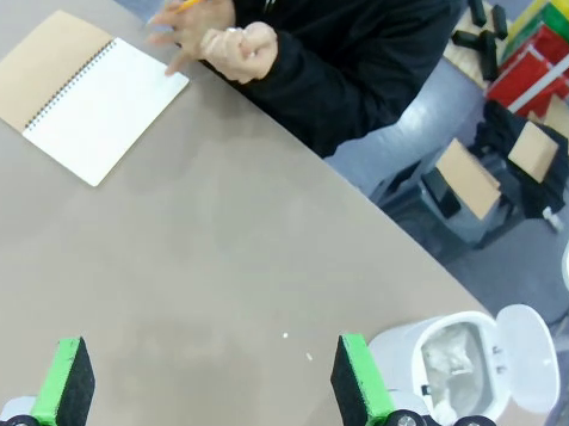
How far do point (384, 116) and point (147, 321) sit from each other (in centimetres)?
43.0

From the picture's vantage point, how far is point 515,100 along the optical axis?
1775mm

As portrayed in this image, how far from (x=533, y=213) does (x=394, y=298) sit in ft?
3.274

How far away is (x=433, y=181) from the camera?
4.039 ft

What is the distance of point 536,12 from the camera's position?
6.383 ft

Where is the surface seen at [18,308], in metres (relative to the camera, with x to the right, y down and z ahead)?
(-0.322, 0.112, 0.449)

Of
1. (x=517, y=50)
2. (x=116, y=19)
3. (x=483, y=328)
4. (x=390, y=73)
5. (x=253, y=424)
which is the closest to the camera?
(x=483, y=328)

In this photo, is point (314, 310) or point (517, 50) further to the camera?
point (517, 50)

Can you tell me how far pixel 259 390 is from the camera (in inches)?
19.08

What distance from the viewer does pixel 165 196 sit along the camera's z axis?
53.9 cm

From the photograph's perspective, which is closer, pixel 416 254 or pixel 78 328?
pixel 78 328

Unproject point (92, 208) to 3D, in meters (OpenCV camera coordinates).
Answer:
(-0.242, -0.009, 0.512)

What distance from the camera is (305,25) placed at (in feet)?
1.851

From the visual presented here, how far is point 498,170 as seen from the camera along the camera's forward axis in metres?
1.340

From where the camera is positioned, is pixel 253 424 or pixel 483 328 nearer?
pixel 483 328

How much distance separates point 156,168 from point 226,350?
0.813ft

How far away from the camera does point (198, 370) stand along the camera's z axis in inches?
18.79

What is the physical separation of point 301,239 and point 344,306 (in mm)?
102

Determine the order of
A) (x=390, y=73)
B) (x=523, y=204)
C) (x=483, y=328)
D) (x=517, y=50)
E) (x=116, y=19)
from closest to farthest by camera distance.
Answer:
(x=483, y=328) → (x=390, y=73) → (x=116, y=19) → (x=523, y=204) → (x=517, y=50)

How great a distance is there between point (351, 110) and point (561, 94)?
1.649 metres

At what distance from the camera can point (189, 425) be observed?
0.452 m

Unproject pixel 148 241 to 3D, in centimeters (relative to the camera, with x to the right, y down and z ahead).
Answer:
(-16.7, 3.4, 51.5)

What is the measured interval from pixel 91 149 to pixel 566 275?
79.9cm
